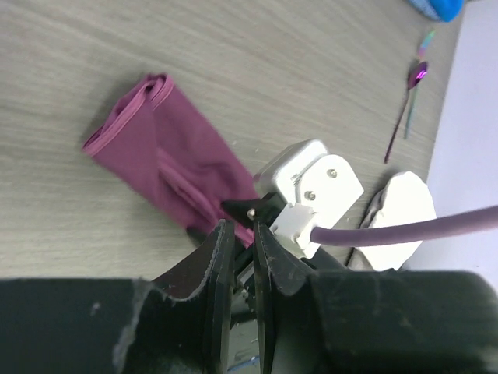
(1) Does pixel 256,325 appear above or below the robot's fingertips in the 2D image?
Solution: Below
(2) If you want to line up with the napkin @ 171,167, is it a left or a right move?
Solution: left
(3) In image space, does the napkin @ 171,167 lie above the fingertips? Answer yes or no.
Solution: Yes
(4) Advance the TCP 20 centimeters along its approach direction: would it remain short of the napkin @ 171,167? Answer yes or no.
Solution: No
